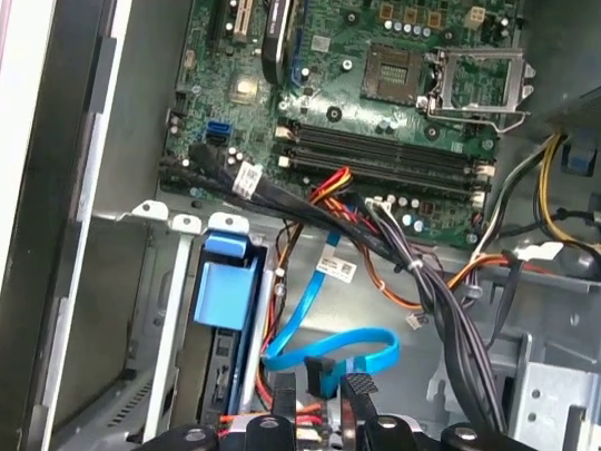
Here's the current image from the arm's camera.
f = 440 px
Prompt: What is the distance between the camera and the point at (541, 235)?
Response: About 34.0 cm from the camera.

Prompt: Depth to the point at (413, 344), please.
Response: Its depth is about 34.7 cm.

Prompt: From the camera, how far is the point at (219, 258)?
Response: That's 19.3 cm.

Prompt: Tell me the distance from the viewpoint to the point at (111, 66).
Response: Around 17.7 cm.

Prompt: Find the distance between the point at (431, 274) and the camera.
Response: Approximately 27.1 cm.

Prompt: Find the depth of the point at (41, 424).
Response: Roughly 17.6 cm from the viewpoint.

